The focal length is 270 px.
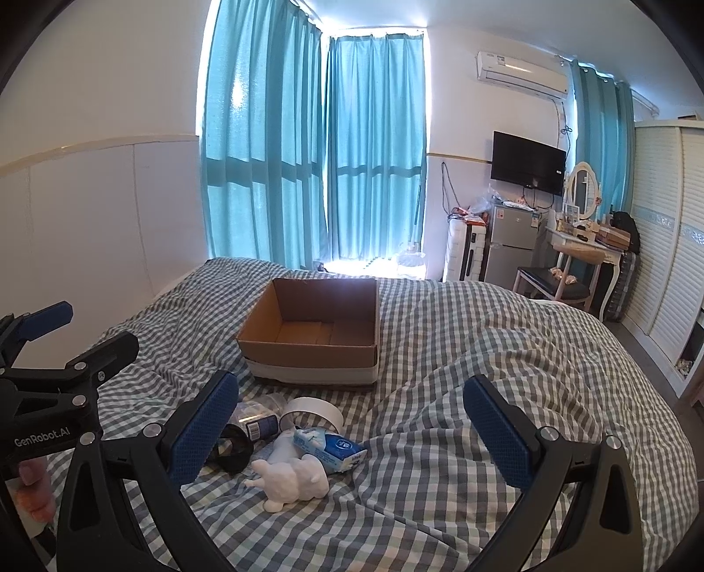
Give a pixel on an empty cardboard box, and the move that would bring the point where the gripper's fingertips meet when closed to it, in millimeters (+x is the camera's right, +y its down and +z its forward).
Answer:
[315,335], offset (-76, 45, 424)

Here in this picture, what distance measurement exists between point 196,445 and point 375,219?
257.3cm

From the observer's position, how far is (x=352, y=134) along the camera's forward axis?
7.235 feet

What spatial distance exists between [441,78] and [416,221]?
141.4 centimetres

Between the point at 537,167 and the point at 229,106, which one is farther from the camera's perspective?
the point at 537,167

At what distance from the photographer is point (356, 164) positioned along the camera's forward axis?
2323 mm

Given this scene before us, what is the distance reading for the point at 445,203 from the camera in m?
2.19

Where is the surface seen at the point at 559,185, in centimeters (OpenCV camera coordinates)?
(182.3, -96.3, 172.1)

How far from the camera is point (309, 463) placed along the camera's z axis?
224 mm

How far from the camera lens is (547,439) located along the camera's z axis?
0.189 feet

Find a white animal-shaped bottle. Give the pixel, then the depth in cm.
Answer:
(291, 482), 20.0 cm

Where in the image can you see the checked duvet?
(484,374)

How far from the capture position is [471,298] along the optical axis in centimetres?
53.6

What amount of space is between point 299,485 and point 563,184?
268.8 cm

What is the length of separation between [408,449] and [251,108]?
5.290ft

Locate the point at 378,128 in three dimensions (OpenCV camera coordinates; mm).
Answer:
(246, -1513, 2133)

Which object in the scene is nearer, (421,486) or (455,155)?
(421,486)

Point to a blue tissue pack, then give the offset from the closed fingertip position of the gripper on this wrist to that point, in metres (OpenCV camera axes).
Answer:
(330, 449), offset (-0.024, 0.131, 0.133)

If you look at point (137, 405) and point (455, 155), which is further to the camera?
point (455, 155)

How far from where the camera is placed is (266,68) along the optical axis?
1.15 meters

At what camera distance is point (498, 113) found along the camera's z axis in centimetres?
168.6
